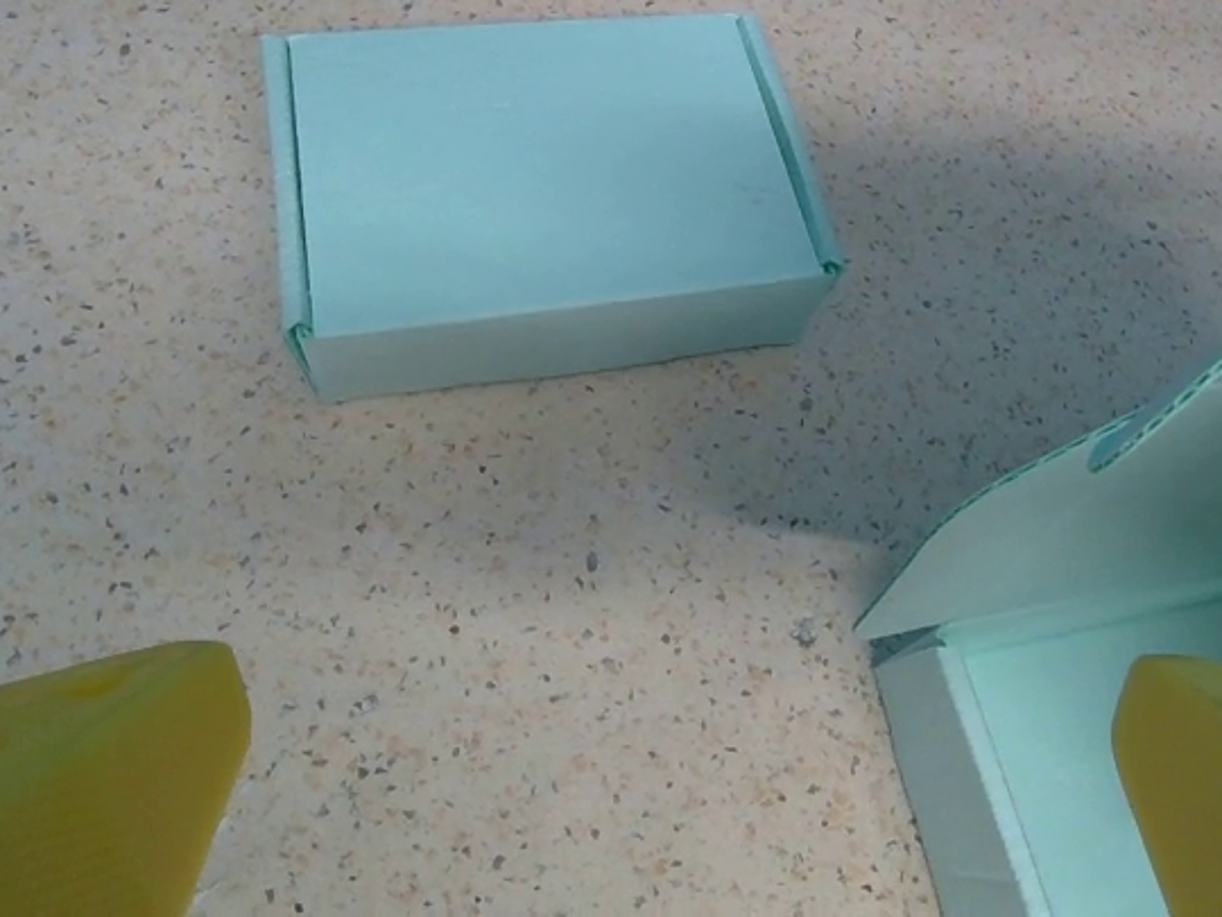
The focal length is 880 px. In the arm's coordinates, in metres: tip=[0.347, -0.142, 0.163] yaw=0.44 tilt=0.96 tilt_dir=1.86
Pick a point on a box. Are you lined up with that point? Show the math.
Box: pixel (514, 202)
Where the gripper would land if lowered vertically: (558, 767)
Offset right in the image ≈ -0.025 m
Offset up in the image ≈ 0.142 m
Image right, in the arm's axes = (cos(yaw), sin(yaw)) = (cos(0.44), sin(0.44)) = (0.905, 0.426)
Image up, in the arm's axes = (-sin(yaw), cos(yaw)) = (-0.426, 0.905)
Move = offset right * image right + offset up * image up = -0.025 * (0.905, 0.426) + 0.142 * (-0.426, 0.905) = (-0.083, 0.118) m
Target = tip + move = (0.347, -0.142) + (-0.083, 0.118) = (0.264, -0.024) m
Length of the move = sqrt((-0.083)^2 + 0.118^2) = 0.144 m
Lined up (within 0.02 m)? 0.144 >= 0.02, so no
